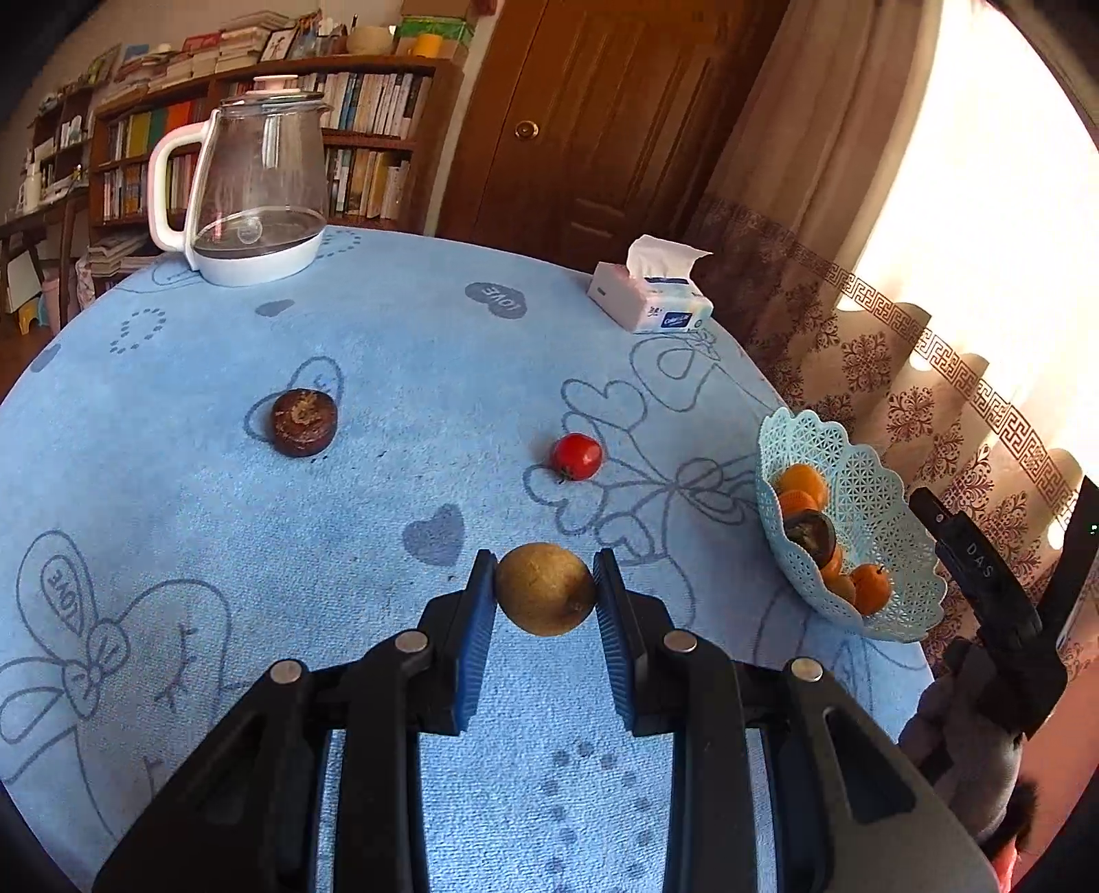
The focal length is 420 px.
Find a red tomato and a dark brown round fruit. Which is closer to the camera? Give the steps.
Red tomato: pixel (578, 457), depth ≈ 24.4 cm
Dark brown round fruit: pixel (303, 417), depth ≈ 19.9 cm
Depths: 19.9 < 24.4
Closer: dark brown round fruit
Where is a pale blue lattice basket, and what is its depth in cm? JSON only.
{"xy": [867, 510], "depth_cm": 30.4}
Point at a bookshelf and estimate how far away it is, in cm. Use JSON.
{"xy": [433, 119], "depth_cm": 89.6}
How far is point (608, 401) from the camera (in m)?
0.324
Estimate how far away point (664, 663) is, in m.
0.071
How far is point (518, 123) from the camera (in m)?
1.027
